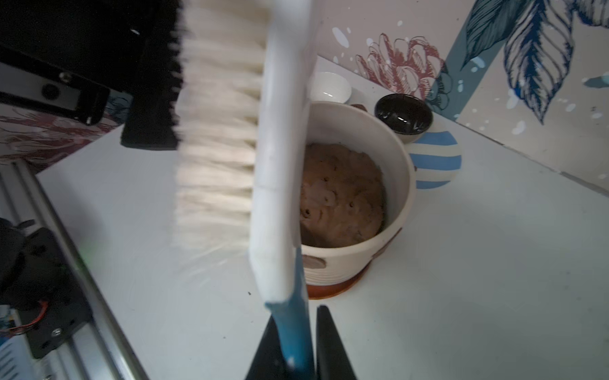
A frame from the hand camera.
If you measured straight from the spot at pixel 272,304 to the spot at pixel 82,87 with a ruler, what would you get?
About 11.6 cm.
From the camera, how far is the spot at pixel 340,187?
About 31.9 cm.
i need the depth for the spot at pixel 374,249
About 22.5 cm.
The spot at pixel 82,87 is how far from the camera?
About 9.5 cm.
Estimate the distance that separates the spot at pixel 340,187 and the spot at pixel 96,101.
About 26.3 cm.
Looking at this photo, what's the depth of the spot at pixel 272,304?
About 6.5 cm.
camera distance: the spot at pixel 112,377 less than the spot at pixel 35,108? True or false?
False.
